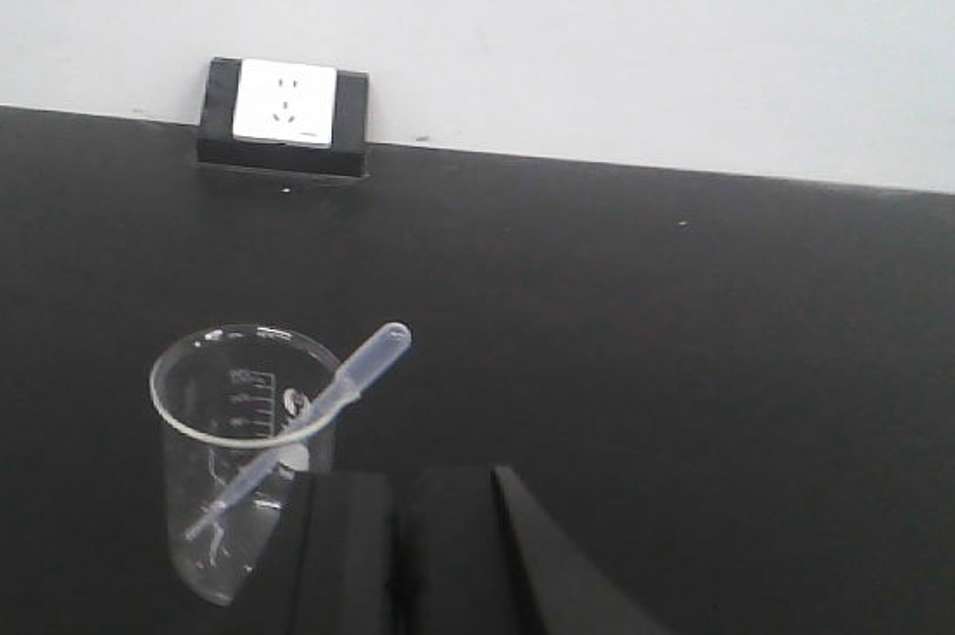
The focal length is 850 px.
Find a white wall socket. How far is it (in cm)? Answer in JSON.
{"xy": [285, 99], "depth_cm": 77.3}
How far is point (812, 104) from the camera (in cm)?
82.6
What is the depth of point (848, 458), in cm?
49.1
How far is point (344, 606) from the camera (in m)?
0.086
